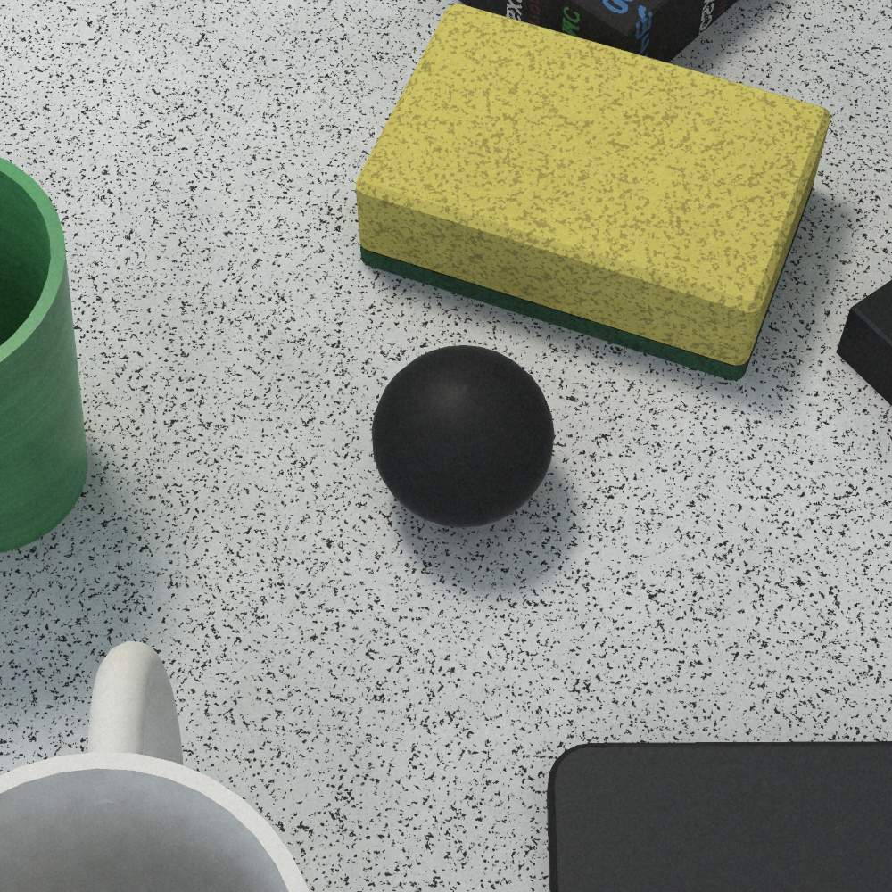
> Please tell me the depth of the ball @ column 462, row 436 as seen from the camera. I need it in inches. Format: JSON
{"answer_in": 16.3}
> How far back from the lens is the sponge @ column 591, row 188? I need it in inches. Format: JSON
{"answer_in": 18.0}
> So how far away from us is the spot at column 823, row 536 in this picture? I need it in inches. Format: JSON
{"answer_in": 17.5}
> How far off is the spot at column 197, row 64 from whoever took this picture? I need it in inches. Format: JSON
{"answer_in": 20.6}
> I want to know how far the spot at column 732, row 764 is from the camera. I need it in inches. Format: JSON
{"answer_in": 16.0}
